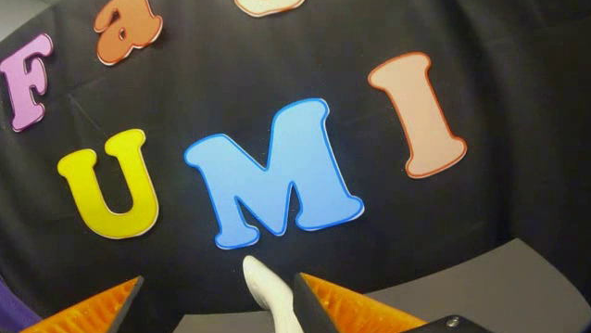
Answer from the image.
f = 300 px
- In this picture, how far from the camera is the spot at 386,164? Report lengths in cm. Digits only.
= 63.1
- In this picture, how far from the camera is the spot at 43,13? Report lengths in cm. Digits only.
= 63.1
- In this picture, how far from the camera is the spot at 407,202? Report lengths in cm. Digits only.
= 63.3
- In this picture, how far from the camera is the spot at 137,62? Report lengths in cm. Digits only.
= 66.6
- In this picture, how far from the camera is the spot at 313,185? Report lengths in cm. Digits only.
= 64.6
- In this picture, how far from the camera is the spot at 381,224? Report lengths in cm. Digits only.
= 64.1
